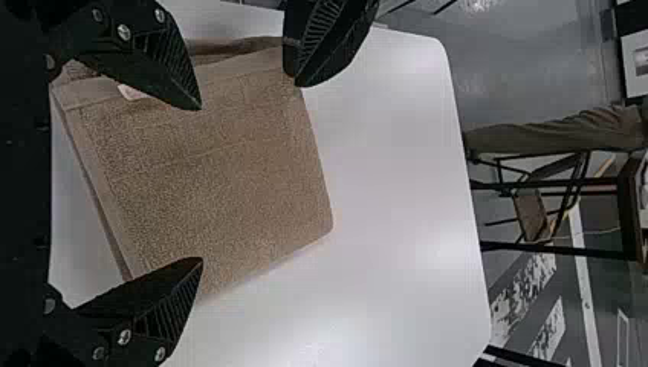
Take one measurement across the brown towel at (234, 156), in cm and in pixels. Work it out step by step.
Actual size: about 19.4 cm
Edges: (98, 202), (311, 131)
Apparent size = sqrt((311 - 98)^2 + (202 - 131)^2) = 225 px
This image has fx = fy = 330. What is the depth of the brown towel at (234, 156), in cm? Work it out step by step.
Depth = focal length * actual size / apparent size = 330 * 19.4 / 225 = 28.5 cm
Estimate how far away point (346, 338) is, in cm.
39.3
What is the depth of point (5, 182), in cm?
8.8
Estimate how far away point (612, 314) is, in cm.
550.6
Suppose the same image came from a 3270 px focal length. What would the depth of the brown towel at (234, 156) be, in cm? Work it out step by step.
Depth = focal length * actual size / apparent size = 3270 * 19.4 / 225 = 281.9 cm
